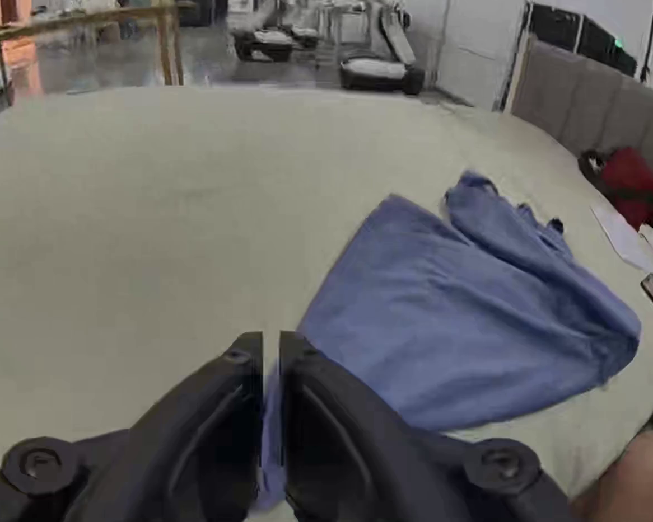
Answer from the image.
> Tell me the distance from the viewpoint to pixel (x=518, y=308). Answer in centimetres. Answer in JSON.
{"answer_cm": 35.0}
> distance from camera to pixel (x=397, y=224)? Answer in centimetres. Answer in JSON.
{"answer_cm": 44.2}
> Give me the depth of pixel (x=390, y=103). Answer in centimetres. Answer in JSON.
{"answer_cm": 94.0}
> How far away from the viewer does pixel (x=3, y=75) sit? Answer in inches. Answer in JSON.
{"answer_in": 49.7}
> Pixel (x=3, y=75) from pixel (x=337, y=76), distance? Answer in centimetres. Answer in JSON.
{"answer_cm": 324.7}
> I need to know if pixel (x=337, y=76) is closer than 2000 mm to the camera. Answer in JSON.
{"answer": false}
